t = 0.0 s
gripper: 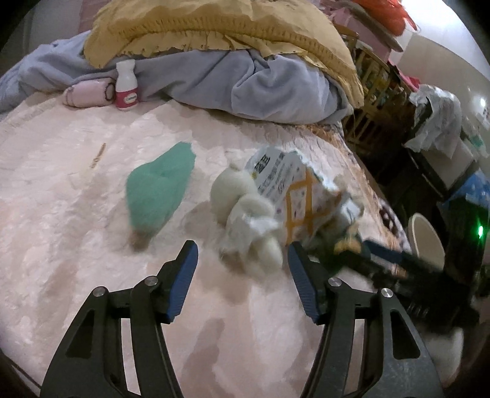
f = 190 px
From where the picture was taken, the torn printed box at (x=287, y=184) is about 0.200 m away.
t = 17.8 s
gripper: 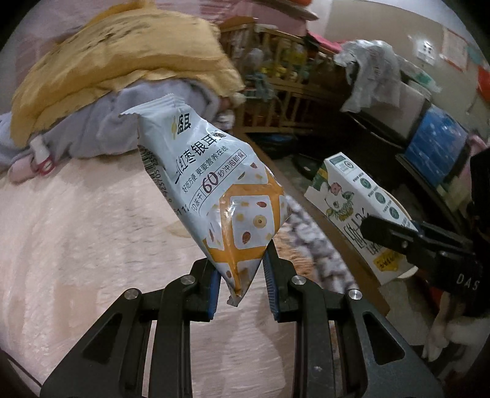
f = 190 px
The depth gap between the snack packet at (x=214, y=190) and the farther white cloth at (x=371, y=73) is 0.531 m.
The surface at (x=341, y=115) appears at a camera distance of 1.000 m.
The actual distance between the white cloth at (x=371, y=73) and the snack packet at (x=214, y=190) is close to 1.077 m.
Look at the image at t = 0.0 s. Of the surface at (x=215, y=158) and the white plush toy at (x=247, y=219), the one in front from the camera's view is the white plush toy at (x=247, y=219).
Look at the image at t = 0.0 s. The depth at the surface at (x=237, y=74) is 0.272 m.
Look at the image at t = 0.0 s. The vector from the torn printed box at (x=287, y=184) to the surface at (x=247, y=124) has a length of 0.192 m.
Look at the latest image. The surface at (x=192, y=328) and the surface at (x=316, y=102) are 1.304 m apart.
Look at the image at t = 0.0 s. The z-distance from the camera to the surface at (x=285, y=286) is 0.169 m.
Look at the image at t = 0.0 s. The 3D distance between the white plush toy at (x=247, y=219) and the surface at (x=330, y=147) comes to 0.275 m.
